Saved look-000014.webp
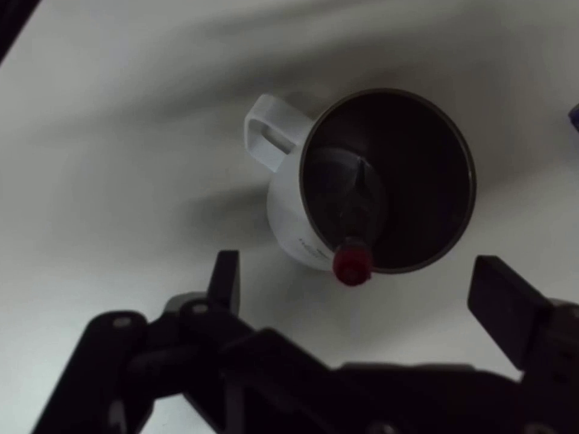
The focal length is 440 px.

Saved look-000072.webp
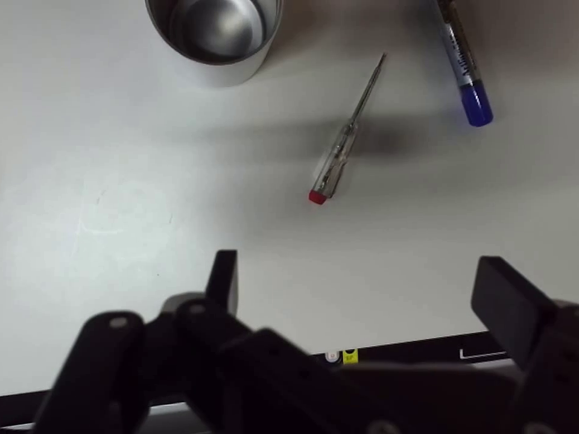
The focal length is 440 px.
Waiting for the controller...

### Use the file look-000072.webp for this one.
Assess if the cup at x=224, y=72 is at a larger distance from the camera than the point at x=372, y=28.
No

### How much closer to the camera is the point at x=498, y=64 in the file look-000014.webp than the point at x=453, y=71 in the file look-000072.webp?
6.5 cm

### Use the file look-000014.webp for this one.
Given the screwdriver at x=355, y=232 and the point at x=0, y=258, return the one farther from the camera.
The point at x=0, y=258

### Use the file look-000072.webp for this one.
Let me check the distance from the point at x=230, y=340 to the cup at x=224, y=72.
26.6 cm

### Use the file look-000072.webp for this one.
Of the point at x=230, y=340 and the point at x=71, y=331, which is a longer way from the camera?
The point at x=71, y=331

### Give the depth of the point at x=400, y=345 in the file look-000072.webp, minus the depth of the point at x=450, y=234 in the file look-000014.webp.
22.7 cm

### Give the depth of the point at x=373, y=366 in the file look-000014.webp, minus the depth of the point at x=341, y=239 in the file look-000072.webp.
-30.2 cm

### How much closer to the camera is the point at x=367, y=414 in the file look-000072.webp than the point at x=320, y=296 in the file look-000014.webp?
21.5 cm

